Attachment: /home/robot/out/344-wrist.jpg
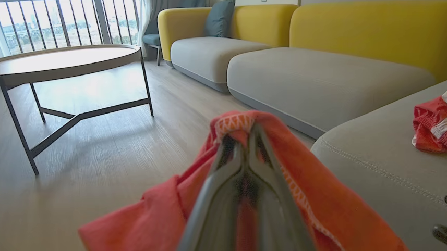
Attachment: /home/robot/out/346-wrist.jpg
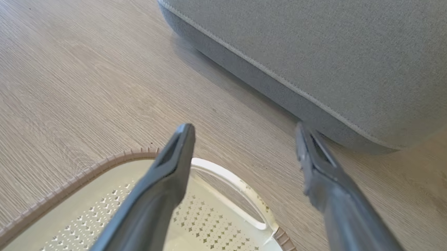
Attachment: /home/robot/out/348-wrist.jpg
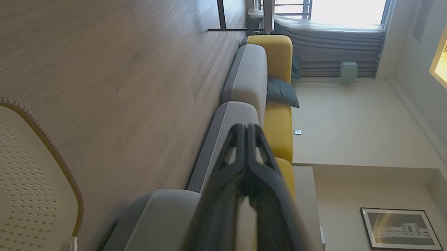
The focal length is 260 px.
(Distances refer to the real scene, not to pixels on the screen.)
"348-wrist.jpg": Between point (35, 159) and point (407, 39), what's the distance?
about 3.96 m
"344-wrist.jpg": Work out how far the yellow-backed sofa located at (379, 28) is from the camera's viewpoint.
about 1.22 m
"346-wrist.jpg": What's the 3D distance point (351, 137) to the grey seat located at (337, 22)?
about 0.21 m
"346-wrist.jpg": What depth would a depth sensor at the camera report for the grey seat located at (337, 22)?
about 0.31 m
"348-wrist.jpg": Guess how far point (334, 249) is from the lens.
about 2.12 m
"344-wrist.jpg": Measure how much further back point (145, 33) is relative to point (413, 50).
about 2.18 m
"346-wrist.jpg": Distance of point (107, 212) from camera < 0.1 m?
nope
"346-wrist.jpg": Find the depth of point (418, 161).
about 0.55 m
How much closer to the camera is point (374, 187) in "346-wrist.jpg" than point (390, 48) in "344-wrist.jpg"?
0.70 m
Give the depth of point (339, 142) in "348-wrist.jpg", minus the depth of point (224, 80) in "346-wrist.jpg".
2.09 m
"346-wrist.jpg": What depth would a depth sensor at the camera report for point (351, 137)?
about 0.42 m
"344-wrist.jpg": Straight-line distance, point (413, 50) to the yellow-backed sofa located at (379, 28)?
about 0.22 m
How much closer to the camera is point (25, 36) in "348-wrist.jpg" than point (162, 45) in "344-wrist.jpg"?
2.28 m
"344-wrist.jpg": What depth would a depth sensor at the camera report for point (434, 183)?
about 0.43 m
